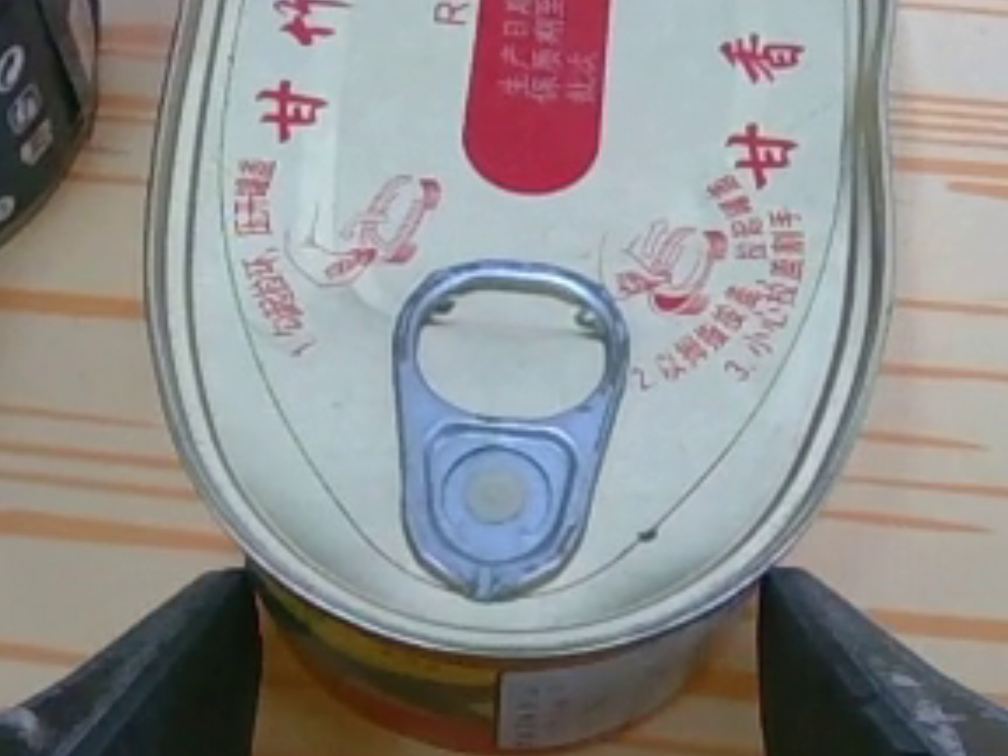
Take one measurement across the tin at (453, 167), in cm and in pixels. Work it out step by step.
Actual size ≈ 7.1 cm
Edge pixels: (160, 163), (888, 173)
Apparent size = √((888 - 160)² + (173 - 163)²) = 728 px
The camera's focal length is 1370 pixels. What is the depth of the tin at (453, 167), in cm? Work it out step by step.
Distance = focal length × actual size / apparent size = 1370 × 7.1 / 728 = 13.4 cm
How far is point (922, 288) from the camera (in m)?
0.172
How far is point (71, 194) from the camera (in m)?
0.176
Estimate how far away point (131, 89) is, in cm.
18.3
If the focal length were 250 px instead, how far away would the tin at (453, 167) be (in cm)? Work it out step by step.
Distance = focal length × actual size / apparent size = 250 × 7.1 / 728 = 2.4 cm
